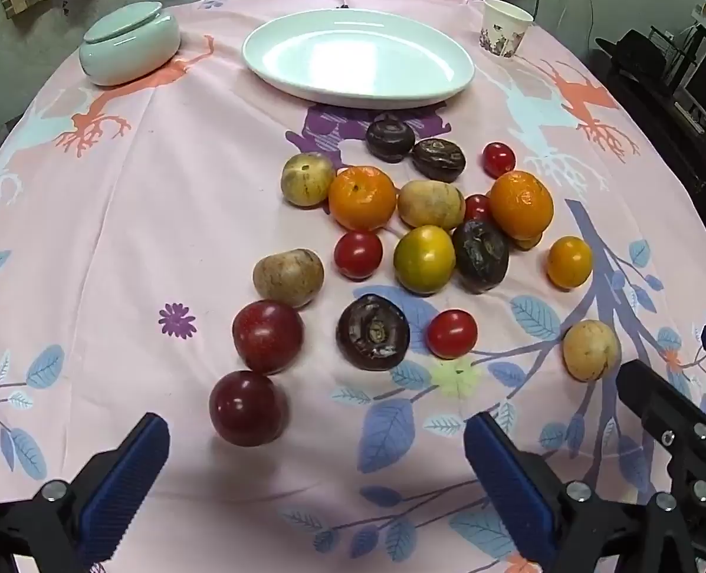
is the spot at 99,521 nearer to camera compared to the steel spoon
no steel spoon visible
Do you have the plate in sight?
yes
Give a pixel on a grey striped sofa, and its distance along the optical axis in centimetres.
can't see any grey striped sofa
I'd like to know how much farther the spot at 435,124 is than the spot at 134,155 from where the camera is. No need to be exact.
about 5 cm
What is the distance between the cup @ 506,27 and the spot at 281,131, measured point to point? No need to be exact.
about 36 cm
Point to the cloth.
174,185
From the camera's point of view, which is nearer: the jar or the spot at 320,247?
the spot at 320,247
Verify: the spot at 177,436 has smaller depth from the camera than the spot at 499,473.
no
